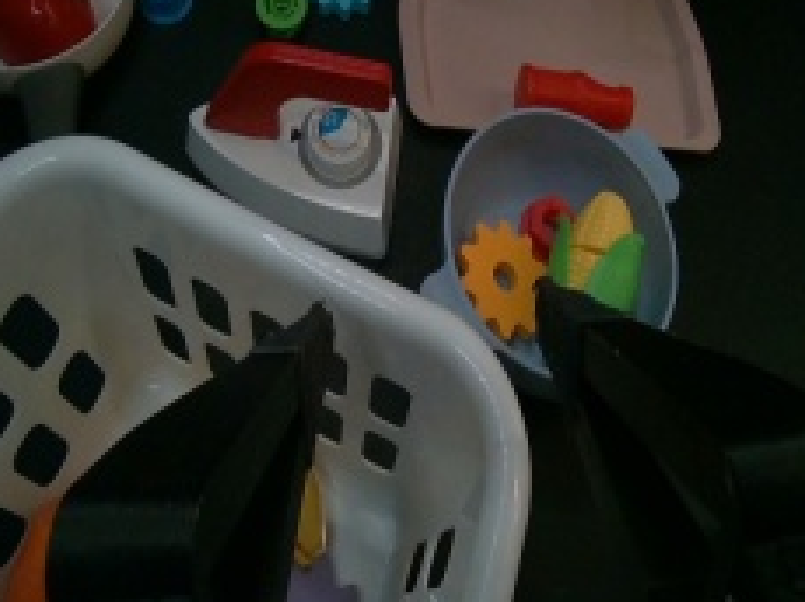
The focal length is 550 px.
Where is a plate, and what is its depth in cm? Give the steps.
Pixel: (474, 5)
Edge pixels: (401, 22), (700, 51)
Apparent size = sqrt((700 - 401)^2 + (51 - 22)^2) = 300 px
True size ≈ 24.3 cm
Depth = focal length * true size / apparent size = 550 * 24.3 / 300 = 44.5 cm
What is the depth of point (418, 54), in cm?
41.2
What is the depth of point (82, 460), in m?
0.267
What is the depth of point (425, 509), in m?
0.240
